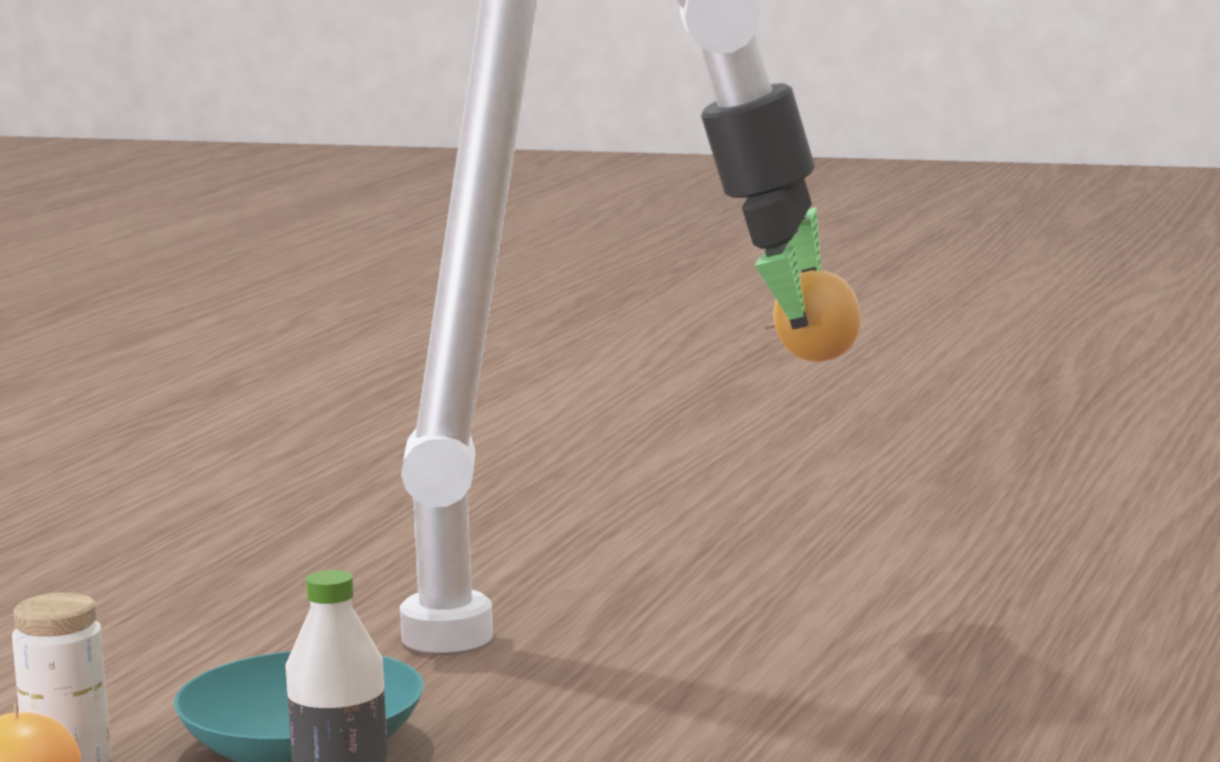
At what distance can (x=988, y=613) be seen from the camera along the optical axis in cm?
201.0

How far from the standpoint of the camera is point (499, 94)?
186.0 centimetres

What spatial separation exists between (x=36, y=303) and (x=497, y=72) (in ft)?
5.76

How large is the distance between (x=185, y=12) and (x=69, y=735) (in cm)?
362.3

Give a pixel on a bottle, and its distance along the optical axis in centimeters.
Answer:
[335, 680], 152.5 centimeters

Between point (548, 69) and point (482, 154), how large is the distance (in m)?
2.96

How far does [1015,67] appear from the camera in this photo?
4.44 metres

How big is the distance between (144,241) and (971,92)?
157.5 cm

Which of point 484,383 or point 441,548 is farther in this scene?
point 484,383

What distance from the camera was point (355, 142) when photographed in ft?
16.40

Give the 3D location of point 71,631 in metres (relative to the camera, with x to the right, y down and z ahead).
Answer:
(-0.381, 0.178, 1.696)

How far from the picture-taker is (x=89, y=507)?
2407 mm

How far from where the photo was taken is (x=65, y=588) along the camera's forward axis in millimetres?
2154

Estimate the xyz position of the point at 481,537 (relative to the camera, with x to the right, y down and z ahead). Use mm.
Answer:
(-121, 148, 2265)

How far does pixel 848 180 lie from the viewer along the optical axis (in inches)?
170.48

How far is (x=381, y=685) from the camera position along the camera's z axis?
1552mm

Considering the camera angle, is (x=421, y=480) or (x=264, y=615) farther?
(x=264, y=615)

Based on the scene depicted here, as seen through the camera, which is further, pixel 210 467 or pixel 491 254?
pixel 210 467
